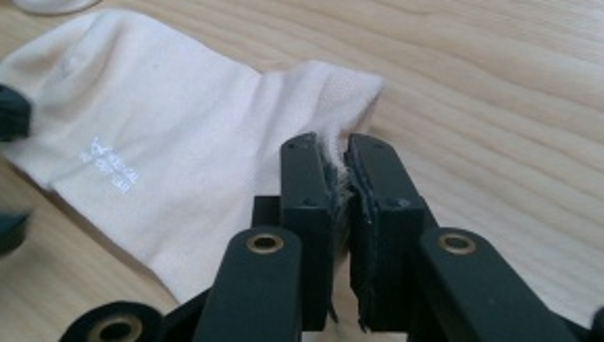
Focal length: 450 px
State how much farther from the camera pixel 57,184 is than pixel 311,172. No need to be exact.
72 millimetres
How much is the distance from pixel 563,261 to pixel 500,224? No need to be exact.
18 millimetres
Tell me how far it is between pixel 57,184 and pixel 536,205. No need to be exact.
160 millimetres
